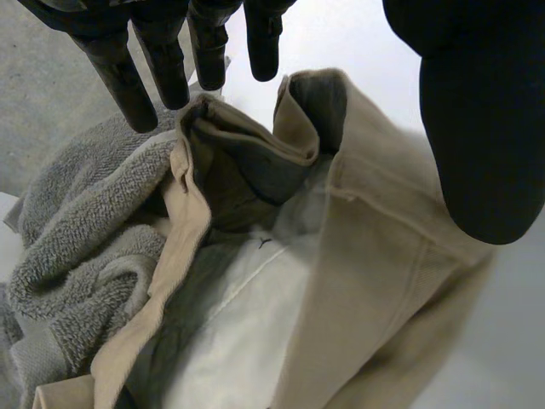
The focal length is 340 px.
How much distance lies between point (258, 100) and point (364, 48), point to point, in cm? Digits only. 11.6
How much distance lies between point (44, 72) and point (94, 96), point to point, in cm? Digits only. 6.8
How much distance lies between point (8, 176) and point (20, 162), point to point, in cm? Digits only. 2.8
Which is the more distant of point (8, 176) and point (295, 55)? point (8, 176)
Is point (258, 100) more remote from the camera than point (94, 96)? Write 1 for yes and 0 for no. 0
